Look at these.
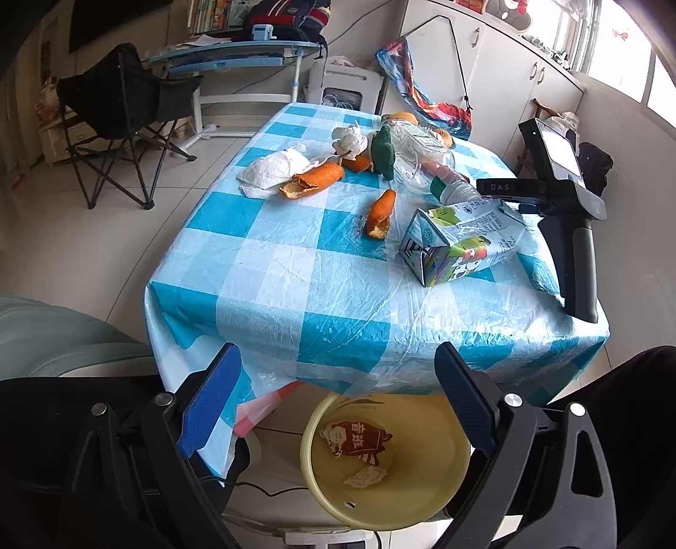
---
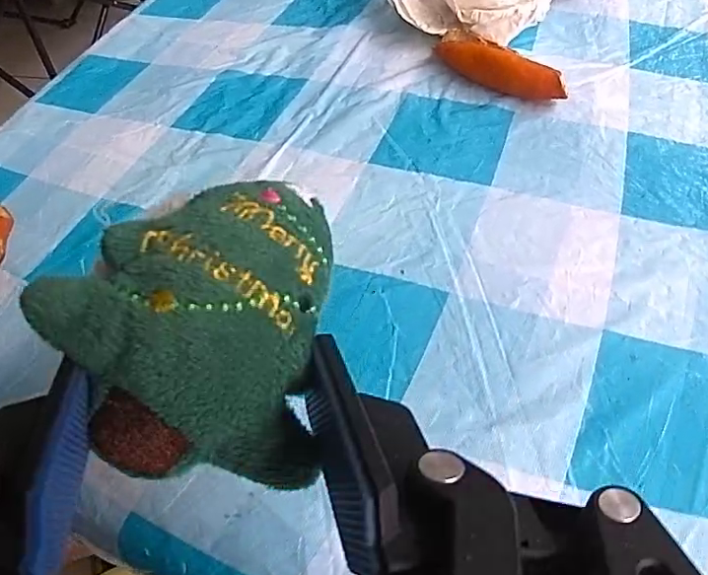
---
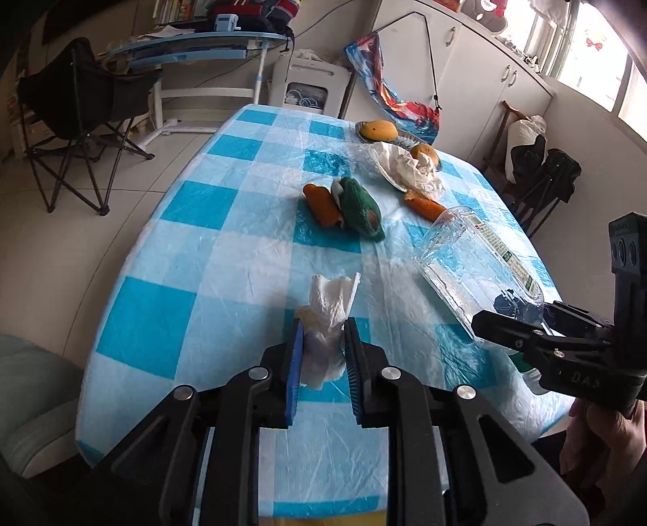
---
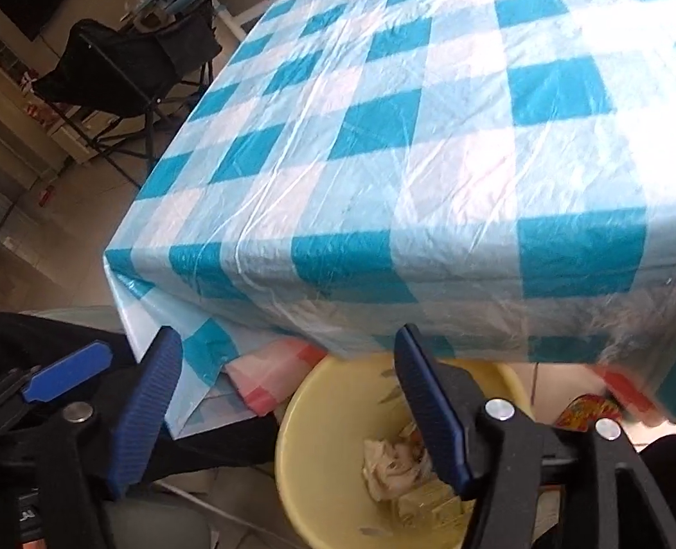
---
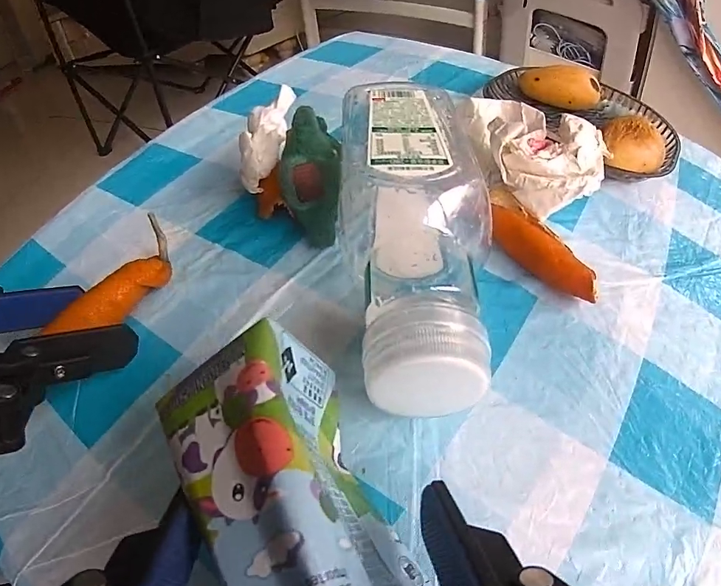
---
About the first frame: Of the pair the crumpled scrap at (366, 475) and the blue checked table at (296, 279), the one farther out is the crumpled scrap.
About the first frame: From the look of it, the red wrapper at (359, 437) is forty-four centimetres from the camera.
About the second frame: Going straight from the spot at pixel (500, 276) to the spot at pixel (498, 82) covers eleven centimetres.
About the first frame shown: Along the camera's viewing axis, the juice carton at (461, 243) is seventeen centimetres out.
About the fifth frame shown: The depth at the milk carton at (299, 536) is eight centimetres.
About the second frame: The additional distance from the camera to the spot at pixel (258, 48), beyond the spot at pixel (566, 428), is sixteen centimetres.
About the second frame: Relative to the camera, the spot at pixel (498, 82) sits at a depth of twenty-seven centimetres.
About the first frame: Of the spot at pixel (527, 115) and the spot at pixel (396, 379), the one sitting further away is the spot at pixel (527, 115).
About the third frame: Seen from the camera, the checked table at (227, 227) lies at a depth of eighteen centimetres.
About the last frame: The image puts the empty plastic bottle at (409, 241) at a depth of fifteen centimetres.
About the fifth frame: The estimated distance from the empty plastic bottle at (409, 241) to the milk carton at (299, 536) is ten centimetres.
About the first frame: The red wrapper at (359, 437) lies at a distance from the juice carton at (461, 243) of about forty-three centimetres.
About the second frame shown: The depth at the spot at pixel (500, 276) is twenty-one centimetres.
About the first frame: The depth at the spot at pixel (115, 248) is sixty-seven centimetres.
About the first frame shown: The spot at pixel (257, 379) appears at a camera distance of twenty-four centimetres.
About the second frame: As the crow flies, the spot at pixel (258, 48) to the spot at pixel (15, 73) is one hundred twenty-six centimetres.
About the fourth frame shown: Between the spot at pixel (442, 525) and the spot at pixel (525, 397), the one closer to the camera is the spot at pixel (525, 397).
